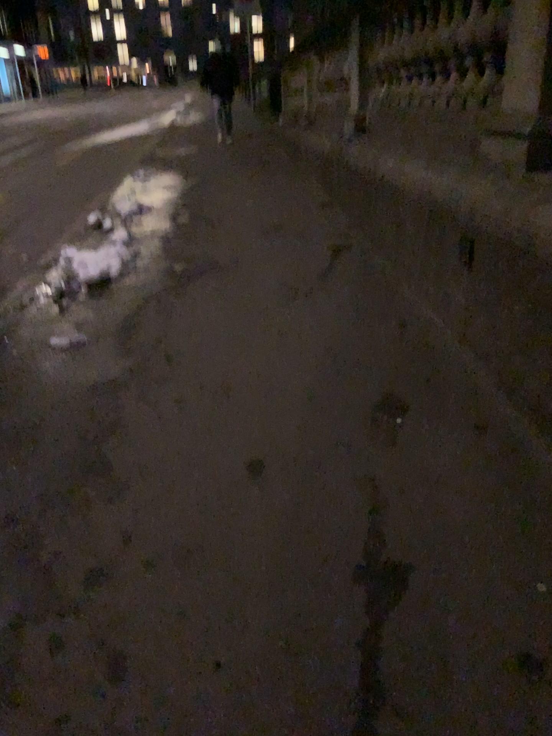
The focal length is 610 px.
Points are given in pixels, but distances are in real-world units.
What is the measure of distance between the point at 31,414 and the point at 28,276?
176 cm

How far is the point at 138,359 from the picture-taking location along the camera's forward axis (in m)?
2.93

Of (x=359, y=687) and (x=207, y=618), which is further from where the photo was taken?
(x=207, y=618)

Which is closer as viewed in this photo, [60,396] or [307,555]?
[307,555]

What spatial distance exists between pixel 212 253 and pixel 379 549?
295 centimetres

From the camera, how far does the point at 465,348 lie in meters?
2.69

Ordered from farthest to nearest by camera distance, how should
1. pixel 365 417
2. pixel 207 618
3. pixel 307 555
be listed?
pixel 365 417
pixel 307 555
pixel 207 618

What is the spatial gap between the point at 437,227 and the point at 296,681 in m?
2.17

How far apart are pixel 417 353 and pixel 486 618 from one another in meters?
1.46

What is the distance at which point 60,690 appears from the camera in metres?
1.40

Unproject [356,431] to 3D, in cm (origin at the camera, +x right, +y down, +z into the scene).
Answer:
(31, 27, 230)

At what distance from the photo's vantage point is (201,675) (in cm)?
141

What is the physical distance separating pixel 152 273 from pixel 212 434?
1889 millimetres

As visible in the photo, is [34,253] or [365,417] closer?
[365,417]

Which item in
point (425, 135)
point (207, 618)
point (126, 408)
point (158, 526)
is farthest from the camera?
point (425, 135)

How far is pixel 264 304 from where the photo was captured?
3.48 m

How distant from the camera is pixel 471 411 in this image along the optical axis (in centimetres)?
238

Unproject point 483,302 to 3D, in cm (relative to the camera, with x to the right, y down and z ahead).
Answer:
(81, -23, 238)

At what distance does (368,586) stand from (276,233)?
3318 mm

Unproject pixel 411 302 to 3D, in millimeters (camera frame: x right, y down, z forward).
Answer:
(726, -309, 3248)

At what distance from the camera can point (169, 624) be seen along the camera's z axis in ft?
5.16

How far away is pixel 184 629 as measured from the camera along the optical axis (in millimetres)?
1555

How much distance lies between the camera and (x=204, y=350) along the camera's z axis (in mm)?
2898
